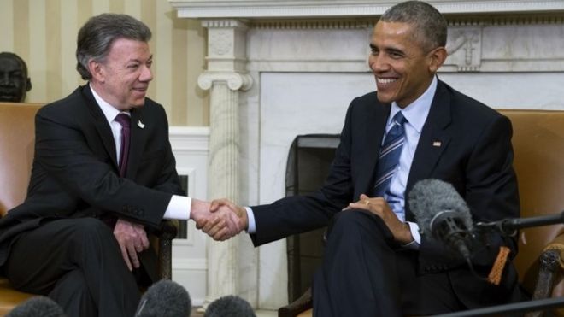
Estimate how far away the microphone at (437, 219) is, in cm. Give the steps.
Edge pixels: (429, 178), (465, 260)
Real size across the view ≈ 16.0 cm
Apparent size = √((465 − 429)² + (260 − 178)²) = 90 px
Focal length ≈ 1540 px
Depth = focal length × real size ÷ apparent size = 1540 × 16.0 ÷ 90 = 273.8 cm
